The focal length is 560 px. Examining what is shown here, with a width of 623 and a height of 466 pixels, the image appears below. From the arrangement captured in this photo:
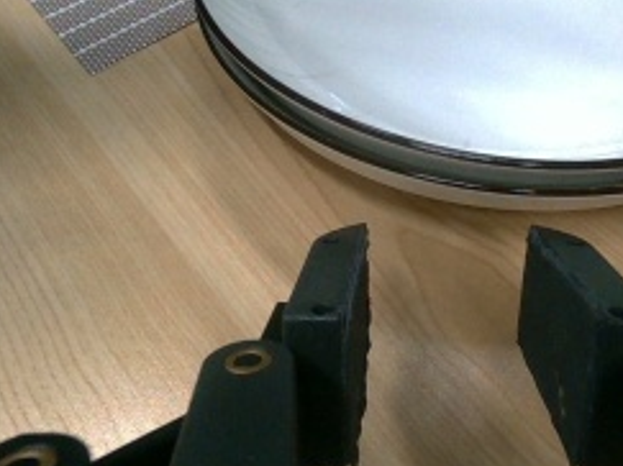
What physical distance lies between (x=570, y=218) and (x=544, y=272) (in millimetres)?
63

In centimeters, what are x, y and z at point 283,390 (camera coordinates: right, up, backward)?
(-0.3, -1.8, -6.5)

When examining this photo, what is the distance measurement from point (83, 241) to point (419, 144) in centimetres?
9.6

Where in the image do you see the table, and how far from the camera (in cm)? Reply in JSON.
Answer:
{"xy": [42, 198], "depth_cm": 16.7}

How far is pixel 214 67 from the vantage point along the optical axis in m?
0.188

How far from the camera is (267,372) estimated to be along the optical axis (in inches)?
2.68

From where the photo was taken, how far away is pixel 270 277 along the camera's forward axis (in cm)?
14.3

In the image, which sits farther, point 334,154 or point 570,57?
point 570,57

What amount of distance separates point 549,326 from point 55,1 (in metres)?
0.211

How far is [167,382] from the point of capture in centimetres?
13.2

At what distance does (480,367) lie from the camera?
122 millimetres

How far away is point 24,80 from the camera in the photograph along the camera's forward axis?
0.196 metres

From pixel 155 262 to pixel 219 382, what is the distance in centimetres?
8.8

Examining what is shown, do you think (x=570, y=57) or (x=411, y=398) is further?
(x=570, y=57)

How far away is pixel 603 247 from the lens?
133 mm

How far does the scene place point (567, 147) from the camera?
142 mm

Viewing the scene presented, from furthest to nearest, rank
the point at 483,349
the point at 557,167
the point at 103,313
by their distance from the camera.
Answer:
the point at 103,313 > the point at 483,349 > the point at 557,167

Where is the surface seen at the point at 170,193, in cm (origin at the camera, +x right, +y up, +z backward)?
(-3.8, 1.1, -16.2)

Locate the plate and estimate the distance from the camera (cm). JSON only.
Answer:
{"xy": [529, 57], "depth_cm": 16.1}
